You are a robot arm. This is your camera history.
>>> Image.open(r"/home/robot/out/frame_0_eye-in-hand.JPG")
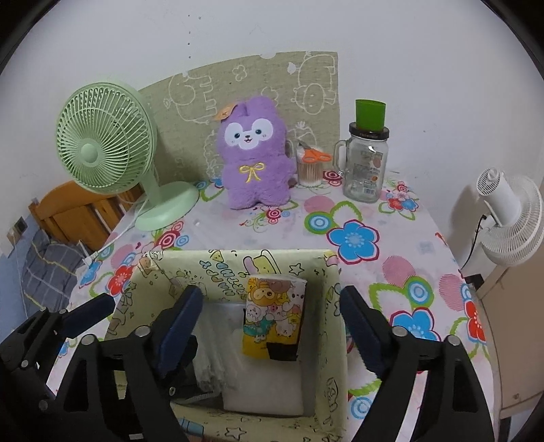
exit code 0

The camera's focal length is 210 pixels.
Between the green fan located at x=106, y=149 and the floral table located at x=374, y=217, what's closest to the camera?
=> The green fan.
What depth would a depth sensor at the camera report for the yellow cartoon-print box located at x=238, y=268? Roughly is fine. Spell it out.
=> Nineteen centimetres.
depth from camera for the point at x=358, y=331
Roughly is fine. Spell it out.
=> Eight centimetres.
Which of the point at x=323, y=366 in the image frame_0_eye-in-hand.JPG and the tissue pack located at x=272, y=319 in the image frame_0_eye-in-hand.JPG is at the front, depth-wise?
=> The point at x=323, y=366 in the image frame_0_eye-in-hand.JPG.
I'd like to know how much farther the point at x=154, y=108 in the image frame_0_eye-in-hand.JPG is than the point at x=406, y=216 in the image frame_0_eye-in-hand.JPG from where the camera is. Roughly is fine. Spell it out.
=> Five centimetres.
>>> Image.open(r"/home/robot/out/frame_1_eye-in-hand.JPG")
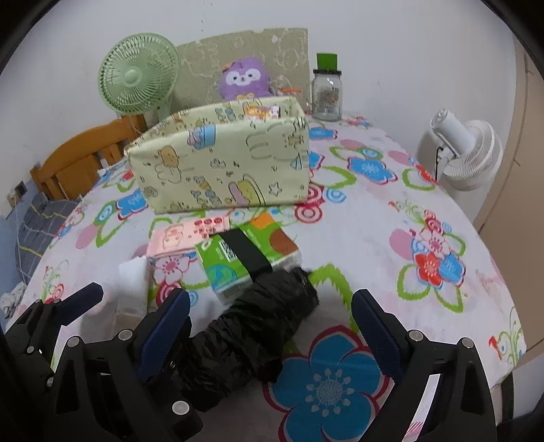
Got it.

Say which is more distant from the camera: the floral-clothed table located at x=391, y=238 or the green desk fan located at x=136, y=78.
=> The green desk fan.
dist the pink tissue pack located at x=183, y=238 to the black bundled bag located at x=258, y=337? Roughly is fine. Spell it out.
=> Thirteen centimetres.
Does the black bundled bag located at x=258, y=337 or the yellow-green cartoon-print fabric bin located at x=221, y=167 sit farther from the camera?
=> The yellow-green cartoon-print fabric bin.
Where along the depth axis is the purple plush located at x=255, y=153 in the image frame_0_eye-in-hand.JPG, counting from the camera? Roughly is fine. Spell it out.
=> Thirty-five centimetres.
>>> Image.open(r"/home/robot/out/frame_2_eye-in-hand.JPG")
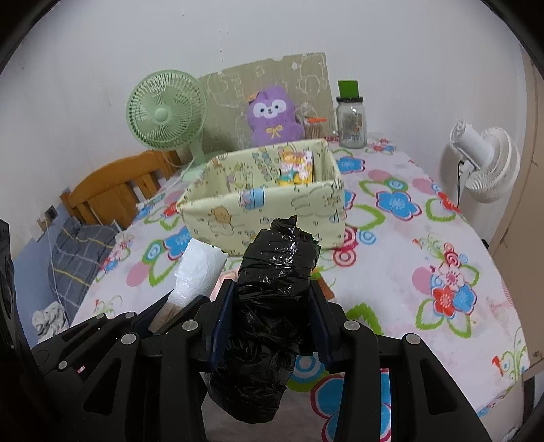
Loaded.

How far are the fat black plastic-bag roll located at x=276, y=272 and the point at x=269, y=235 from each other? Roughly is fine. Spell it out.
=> Two centimetres.
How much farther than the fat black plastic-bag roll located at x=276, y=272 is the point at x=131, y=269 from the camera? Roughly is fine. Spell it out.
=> Twenty-one centimetres.
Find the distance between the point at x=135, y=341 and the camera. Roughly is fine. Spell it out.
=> Six centimetres.
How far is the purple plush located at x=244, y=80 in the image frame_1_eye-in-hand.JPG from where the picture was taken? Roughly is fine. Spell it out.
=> Forty-three centimetres.
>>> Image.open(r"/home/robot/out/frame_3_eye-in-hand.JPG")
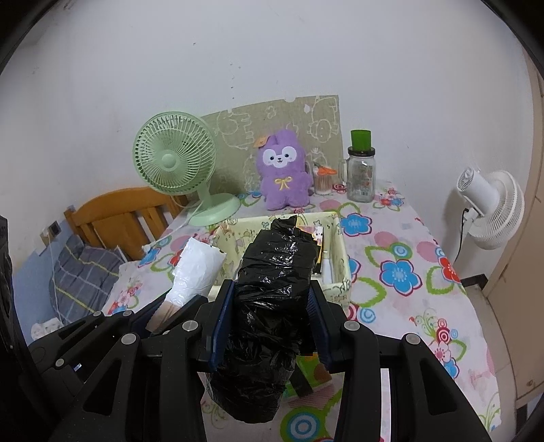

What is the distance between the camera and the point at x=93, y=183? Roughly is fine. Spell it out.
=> Seventy-three centimetres.
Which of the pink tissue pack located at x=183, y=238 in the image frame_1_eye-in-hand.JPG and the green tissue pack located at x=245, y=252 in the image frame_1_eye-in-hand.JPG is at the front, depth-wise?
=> The green tissue pack.
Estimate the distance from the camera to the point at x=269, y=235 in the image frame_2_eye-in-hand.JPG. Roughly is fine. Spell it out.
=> Twelve centimetres.
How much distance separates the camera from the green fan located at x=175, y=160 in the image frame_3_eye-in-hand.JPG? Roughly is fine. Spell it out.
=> Forty-two centimetres.
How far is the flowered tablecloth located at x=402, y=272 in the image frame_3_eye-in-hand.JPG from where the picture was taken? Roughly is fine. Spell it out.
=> Thirty-one centimetres.
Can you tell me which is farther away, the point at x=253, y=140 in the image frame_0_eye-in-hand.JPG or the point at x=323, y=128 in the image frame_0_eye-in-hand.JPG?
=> The point at x=323, y=128 in the image frame_0_eye-in-hand.JPG.
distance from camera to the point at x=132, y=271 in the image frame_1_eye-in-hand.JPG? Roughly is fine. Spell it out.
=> Sixteen centimetres.
